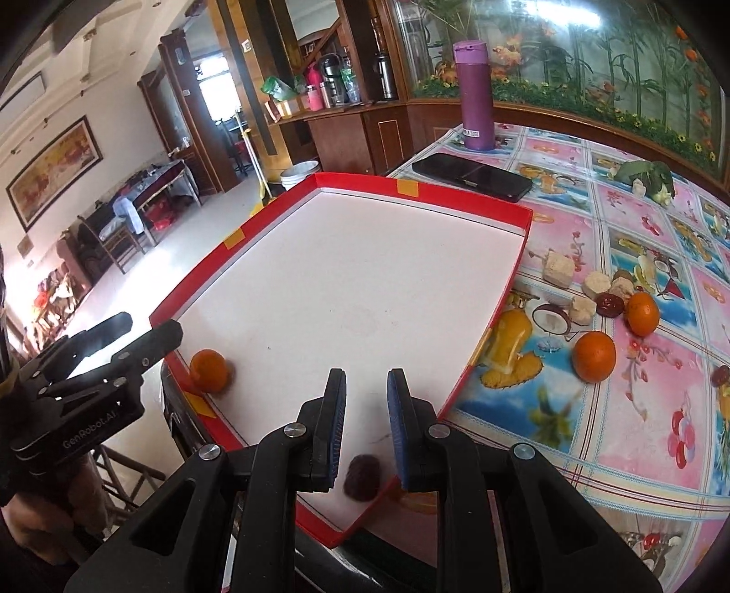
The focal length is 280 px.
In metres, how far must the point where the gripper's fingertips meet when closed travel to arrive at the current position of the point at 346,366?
0.050

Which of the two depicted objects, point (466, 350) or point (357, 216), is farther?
point (357, 216)

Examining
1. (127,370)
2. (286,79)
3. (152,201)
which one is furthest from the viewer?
(152,201)

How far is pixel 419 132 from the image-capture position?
4.182ft

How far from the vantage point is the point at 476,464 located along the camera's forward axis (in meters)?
0.062

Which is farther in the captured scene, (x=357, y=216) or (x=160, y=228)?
(x=160, y=228)

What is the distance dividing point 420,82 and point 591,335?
154.2 centimetres

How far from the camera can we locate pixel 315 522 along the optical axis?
0.361 ft

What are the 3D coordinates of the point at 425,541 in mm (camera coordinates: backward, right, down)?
(-102, 32, 121)

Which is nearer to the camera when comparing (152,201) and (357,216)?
(357,216)

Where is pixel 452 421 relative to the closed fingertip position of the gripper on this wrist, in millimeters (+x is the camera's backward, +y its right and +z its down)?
(-19, 51, 32)

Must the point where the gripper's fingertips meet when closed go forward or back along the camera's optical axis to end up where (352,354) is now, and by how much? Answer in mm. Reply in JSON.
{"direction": "forward", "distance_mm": 53}

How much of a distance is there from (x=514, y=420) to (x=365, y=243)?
18.6 centimetres

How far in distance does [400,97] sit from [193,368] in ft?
5.077

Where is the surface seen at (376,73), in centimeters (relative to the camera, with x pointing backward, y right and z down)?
(-118.7, 7.8, -130.8)

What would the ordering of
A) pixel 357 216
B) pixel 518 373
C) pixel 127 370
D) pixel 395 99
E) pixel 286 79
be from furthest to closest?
pixel 286 79 → pixel 395 99 → pixel 357 216 → pixel 518 373 → pixel 127 370

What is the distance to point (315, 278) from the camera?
233 mm

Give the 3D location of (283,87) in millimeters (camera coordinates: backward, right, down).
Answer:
(-1397, -527, -1438)

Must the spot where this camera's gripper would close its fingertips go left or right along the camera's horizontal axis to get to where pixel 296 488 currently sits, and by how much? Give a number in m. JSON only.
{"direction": "left", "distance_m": 0.020}

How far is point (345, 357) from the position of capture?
181mm

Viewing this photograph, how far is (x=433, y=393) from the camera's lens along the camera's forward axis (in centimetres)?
14.9

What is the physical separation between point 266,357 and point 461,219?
0.203 m

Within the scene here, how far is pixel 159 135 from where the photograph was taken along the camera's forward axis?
310.5cm

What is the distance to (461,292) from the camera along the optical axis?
0.190 metres

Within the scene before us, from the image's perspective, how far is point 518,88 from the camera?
2.775 feet

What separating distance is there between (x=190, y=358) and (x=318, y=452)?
0.639ft

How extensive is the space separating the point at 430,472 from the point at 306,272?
0.203 m
